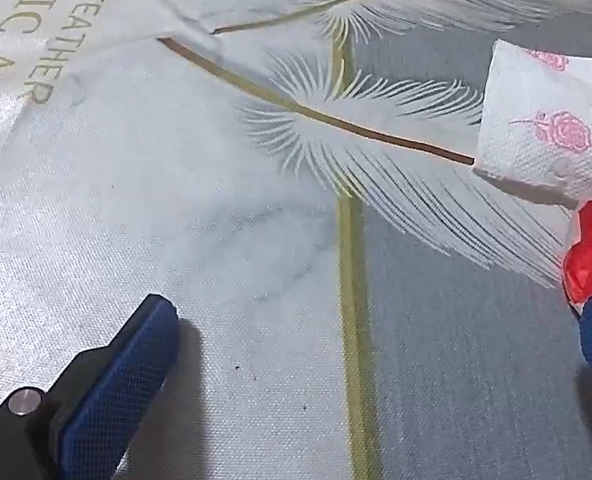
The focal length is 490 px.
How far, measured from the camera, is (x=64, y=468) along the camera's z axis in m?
0.07

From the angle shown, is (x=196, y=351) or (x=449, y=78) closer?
(x=196, y=351)

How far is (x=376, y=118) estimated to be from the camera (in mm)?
177

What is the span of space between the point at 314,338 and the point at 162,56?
0.12 m

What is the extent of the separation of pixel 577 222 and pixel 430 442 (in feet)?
0.29

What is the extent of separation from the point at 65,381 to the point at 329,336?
7.2 centimetres

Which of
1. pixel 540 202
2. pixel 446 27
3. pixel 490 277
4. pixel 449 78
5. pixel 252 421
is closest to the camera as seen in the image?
pixel 252 421

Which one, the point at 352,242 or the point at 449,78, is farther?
the point at 449,78

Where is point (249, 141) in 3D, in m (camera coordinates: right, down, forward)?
(-0.016, -0.033, 0.162)

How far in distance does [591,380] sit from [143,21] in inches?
8.53

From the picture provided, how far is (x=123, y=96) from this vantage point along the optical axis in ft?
0.54

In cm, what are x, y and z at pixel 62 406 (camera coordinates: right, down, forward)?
(-4.2, 3.1, 7.7)

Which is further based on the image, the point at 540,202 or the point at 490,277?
the point at 540,202

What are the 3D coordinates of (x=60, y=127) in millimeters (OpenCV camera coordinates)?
(-82, -35, 152)

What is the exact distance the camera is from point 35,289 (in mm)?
124

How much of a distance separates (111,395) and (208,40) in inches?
5.78

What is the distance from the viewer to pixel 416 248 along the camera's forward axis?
5.92 inches

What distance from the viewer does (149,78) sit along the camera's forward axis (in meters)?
0.17

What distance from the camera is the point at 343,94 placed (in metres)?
0.18

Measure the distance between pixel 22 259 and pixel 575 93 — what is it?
0.661 feet

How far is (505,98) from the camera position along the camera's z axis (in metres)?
0.16

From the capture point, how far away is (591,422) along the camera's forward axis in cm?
12.5

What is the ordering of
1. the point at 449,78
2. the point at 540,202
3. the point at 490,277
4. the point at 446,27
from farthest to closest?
the point at 446,27, the point at 449,78, the point at 540,202, the point at 490,277
